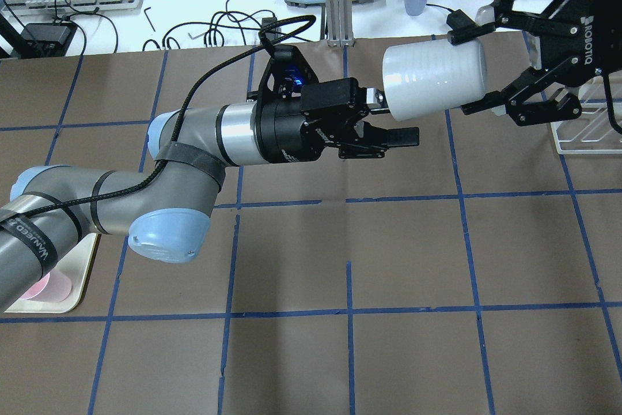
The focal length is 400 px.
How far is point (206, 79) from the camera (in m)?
1.04
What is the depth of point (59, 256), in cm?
41.7
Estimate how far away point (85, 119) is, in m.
1.02
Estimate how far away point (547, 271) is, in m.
0.80
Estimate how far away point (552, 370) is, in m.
0.72
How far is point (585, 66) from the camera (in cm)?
35.5
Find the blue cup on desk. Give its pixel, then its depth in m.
(414, 8), 1.190 m
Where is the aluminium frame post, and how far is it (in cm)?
(340, 15), 97.9 cm
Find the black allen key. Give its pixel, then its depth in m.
(145, 11), 1.290 m
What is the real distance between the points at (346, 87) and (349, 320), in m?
0.51
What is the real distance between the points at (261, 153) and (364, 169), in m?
0.47
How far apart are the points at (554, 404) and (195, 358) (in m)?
0.66
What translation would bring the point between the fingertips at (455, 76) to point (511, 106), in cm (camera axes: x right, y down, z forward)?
5.3, 2.8, 0.0
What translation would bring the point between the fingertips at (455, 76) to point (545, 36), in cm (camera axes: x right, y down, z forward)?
6.7, -2.4, -3.2
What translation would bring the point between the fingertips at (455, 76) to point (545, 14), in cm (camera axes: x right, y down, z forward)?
6.6, -4.1, -3.5
